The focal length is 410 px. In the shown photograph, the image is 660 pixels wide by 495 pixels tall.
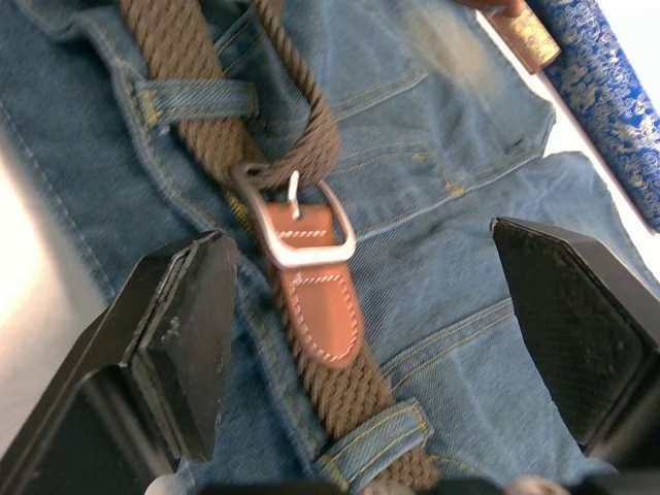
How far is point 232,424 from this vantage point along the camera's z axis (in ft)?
0.356

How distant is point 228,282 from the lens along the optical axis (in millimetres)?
93

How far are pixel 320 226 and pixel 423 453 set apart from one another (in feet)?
0.292

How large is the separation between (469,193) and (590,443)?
0.210 m

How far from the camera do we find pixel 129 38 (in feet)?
0.440

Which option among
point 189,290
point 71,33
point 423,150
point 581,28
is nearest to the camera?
point 189,290

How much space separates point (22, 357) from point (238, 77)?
122mm

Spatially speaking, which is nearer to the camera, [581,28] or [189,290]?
[189,290]

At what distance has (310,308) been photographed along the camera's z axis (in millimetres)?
126

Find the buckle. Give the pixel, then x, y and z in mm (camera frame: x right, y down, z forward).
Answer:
[300,221], at (-10, -7, 137)

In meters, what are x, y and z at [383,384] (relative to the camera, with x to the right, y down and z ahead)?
(0.018, 0.049, 0.141)

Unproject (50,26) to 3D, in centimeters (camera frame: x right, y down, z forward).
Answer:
(-8.9, -6.9, 12.9)

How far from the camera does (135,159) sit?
0.126 m

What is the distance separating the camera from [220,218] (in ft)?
0.431

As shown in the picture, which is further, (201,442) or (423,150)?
(423,150)

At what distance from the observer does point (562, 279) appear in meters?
0.074

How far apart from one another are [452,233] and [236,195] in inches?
5.41

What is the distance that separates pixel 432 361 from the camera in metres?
0.180
